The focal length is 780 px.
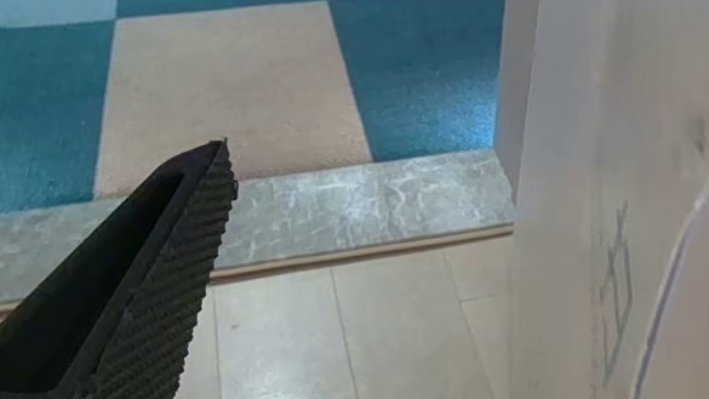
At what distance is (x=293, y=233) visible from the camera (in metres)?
1.42

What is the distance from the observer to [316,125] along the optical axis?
166.9 centimetres

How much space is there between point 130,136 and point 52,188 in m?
0.19

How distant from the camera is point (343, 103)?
5.658ft

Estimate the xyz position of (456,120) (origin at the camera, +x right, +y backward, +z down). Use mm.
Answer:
(217, -1645, -166)

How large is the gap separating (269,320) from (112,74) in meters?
0.86

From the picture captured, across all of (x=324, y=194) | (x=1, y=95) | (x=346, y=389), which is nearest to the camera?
(x=346, y=389)

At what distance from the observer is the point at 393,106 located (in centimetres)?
170.3

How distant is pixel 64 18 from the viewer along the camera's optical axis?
2088 millimetres

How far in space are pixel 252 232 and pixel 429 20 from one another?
82.9 centimetres

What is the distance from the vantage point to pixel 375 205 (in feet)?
4.78

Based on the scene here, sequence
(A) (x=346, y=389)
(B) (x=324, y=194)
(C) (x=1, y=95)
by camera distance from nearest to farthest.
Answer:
(A) (x=346, y=389)
(B) (x=324, y=194)
(C) (x=1, y=95)

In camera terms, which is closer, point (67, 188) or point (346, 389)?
point (346, 389)

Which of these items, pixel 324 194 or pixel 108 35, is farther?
pixel 108 35

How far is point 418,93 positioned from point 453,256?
0.49 metres

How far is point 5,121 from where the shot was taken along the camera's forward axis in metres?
1.76

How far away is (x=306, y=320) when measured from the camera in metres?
1.29

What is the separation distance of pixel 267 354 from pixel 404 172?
1.519 ft

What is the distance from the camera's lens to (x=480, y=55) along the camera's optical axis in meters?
1.83

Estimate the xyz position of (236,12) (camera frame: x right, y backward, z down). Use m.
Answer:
(-0.293, -2.058, -0.475)

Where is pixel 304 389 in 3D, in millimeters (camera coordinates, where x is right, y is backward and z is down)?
(-72, -1186, 286)

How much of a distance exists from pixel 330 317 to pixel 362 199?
0.27 metres
